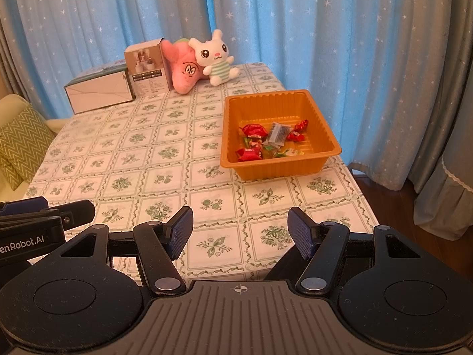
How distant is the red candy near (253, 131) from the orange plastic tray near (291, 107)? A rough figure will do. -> Straight line: 15cm.
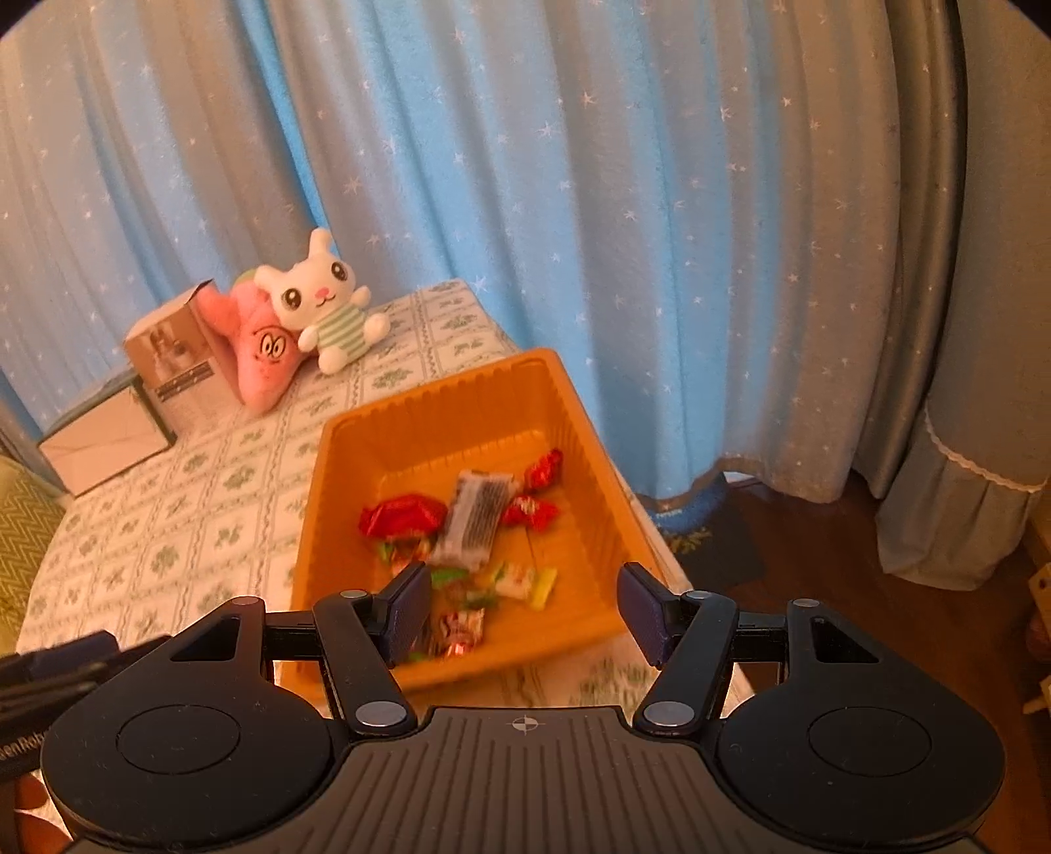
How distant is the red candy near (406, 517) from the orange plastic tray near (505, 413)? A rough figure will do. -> Straight line: 13cm.
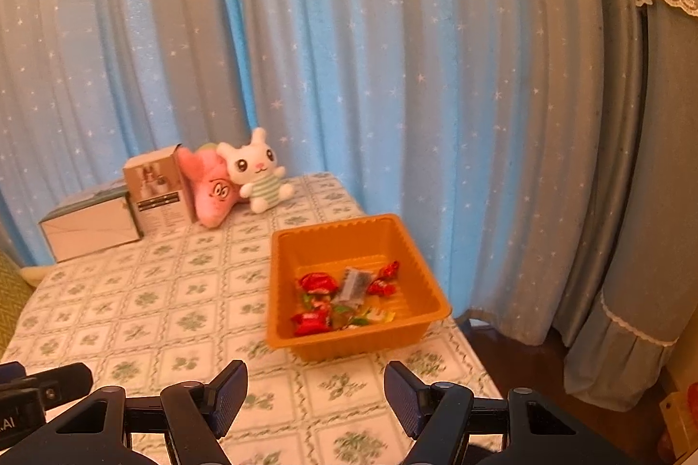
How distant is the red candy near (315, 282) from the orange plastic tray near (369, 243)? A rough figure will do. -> Straight line: 14cm.
